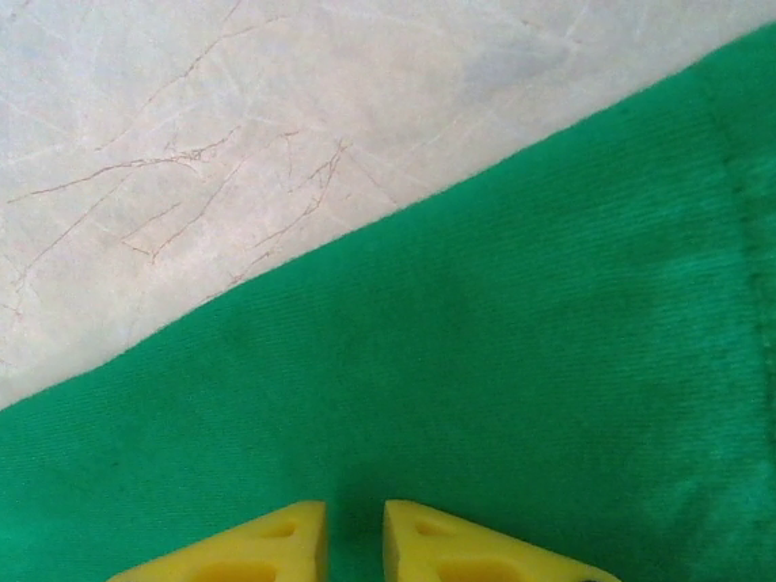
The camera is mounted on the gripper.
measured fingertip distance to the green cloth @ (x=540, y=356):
1.7 inches
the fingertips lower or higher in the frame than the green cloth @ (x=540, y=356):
lower
